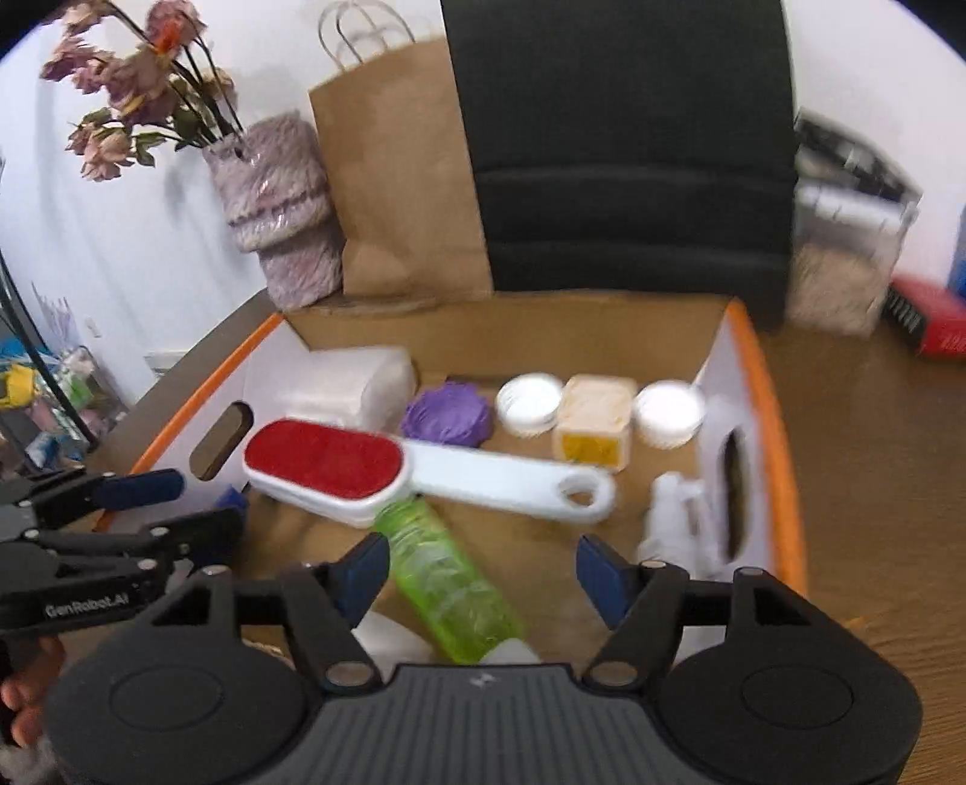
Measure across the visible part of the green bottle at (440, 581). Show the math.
Physical span ~ 3.2 cm
Opposite edges: (411, 602), (469, 561)
Span in pixels = sqrt((469 - 411)**2 + (602 - 561)**2) = 71 px
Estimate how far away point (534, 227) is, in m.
0.34
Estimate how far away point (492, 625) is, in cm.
16.8
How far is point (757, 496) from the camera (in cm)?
15.1
